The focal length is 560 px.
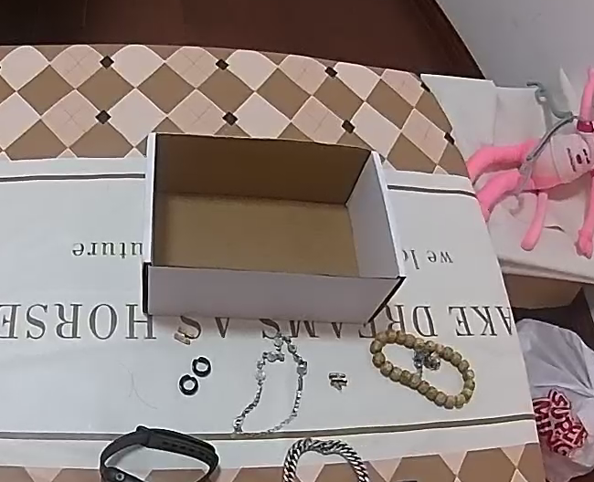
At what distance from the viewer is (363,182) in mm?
470

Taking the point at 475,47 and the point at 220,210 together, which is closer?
the point at 220,210

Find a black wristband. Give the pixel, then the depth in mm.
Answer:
[160, 480], 337 mm

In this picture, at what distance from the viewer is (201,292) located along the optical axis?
0.382 m

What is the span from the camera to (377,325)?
44.7 cm

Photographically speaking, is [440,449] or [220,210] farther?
[220,210]

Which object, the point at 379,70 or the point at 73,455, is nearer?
the point at 73,455

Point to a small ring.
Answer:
(338,380)

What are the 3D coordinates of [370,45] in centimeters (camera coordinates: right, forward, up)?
(22.3, 147.5, 53.3)

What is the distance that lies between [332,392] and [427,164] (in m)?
0.272

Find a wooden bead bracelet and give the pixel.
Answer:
(423, 369)

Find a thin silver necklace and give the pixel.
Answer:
(272,387)

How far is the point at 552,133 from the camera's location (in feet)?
3.151

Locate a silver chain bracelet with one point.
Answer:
[324,480]

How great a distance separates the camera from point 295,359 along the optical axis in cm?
41.2

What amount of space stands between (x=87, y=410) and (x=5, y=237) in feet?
0.536

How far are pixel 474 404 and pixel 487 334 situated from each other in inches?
2.66

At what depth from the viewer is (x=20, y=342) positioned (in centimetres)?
36.4

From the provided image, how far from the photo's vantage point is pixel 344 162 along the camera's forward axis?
0.463 meters

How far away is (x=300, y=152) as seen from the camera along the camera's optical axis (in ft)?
1.481

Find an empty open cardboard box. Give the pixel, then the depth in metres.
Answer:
(268,232), 0.468 metres

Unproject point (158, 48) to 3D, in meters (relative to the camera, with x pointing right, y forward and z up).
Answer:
(-0.139, 0.576, 0.213)

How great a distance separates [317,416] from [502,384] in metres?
0.172
